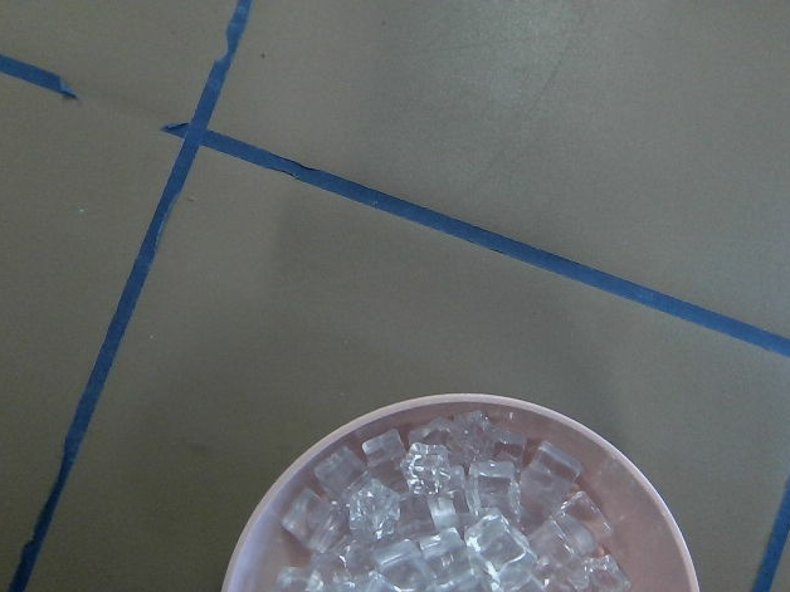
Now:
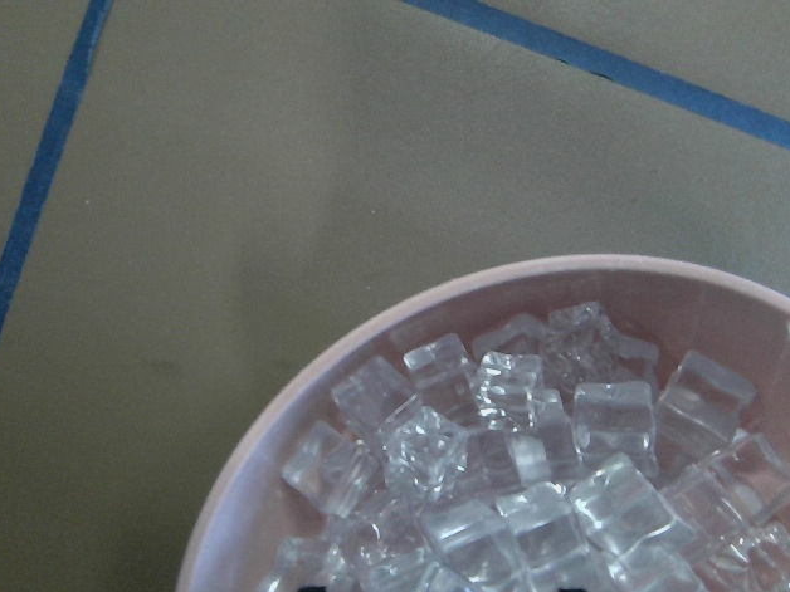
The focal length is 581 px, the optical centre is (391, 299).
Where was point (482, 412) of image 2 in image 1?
[409, 482]
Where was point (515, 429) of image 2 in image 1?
[430, 492]
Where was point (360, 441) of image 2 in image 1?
[334, 502]
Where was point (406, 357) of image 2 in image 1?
[364, 445]
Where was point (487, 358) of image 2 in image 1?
[414, 447]
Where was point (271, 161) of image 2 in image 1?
[276, 308]
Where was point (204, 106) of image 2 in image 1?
[232, 272]
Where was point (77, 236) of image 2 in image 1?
[144, 360]
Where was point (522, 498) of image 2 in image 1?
[435, 538]
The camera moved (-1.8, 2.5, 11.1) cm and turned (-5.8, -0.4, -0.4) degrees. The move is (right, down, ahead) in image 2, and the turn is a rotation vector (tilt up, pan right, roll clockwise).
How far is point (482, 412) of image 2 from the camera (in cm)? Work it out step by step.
Match in image 1: (409, 482)
Lens distortion: small
Without the rotation = (409, 482) rotated by (5.8, 0.4, 0.4) degrees = (411, 419)
Disparity in x = 411 − 482 = -71 px
Pixels from centre = 411 − 391 = 20 px
Depth = (focal length × move right − pixels from centre × move ahead) ÷ disparity = (581 × (-1.8) − 20 × 11.1) ÷ (-71) = (-1045.8 − 222) ÷ (-71) = -1267.8 ÷ (-71) = 17.9 cm
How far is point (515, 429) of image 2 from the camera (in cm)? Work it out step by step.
Match in image 1: (430, 492)
Lens distortion: small
Without the rotation = (430, 492) rotated by (5.8, 0.4, 0.4) degrees = (432, 429)
Disparity in x = 432 − 515 = -83 px
Pixels from centre = 432 − 391 = 41 px
Depth = (focal length × move right − pixels from centre × move ahead) ÷ disparity = (581 × (-1.8) − 41 × 11.1) ÷ (-83) = (-1045.8 − 455.1) ÷ (-83) = -1500.9 ÷ (-83) = 18.1 cm
